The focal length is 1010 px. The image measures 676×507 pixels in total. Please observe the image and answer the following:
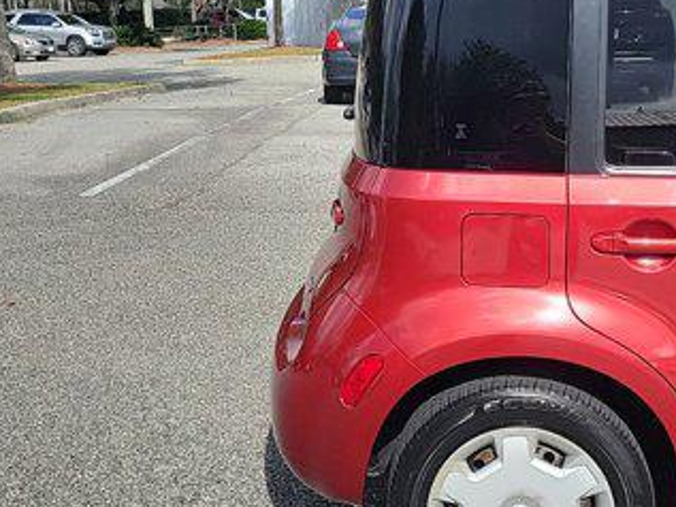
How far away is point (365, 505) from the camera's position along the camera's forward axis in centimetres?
300

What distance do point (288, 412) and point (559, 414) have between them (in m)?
0.75

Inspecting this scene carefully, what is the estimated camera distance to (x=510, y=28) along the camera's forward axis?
98.2 inches

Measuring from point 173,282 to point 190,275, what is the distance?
0.56ft

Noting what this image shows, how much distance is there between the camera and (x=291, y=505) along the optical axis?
341 cm

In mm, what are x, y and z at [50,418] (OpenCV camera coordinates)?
(-1141, 656, 4195)

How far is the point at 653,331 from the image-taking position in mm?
2454

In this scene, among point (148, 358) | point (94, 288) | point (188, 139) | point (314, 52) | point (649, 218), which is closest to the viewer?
point (649, 218)

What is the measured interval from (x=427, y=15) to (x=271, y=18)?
41.3m

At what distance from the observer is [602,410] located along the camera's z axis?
2534mm

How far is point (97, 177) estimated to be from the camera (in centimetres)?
1010

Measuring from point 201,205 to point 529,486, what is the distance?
248 inches

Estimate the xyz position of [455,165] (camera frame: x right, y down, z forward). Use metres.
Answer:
(0.29, -0.22, 2.52)

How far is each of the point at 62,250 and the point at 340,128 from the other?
692cm

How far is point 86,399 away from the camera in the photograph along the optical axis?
4.38 meters

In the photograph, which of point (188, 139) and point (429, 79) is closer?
point (429, 79)

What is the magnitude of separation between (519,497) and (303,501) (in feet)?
3.38

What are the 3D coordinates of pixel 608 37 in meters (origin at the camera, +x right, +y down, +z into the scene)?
(0.67, -0.53, 2.44)

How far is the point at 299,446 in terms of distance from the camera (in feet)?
9.17

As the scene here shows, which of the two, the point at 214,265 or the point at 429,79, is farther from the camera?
the point at 214,265

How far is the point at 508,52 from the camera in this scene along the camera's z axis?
2499 mm

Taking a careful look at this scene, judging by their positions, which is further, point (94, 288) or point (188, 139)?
point (188, 139)

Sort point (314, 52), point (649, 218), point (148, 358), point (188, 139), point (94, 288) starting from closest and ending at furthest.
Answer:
point (649, 218) → point (148, 358) → point (94, 288) → point (188, 139) → point (314, 52)
